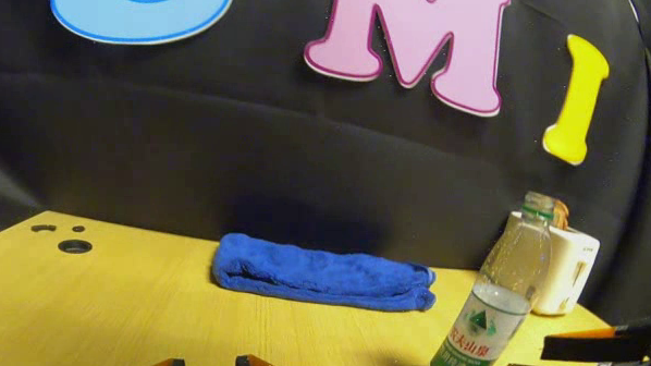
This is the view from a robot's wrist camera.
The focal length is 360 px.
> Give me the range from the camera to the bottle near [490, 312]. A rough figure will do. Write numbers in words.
twenty-four centimetres
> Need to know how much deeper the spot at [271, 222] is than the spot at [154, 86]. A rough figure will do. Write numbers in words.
twelve centimetres
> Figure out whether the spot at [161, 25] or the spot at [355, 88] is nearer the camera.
the spot at [161, 25]
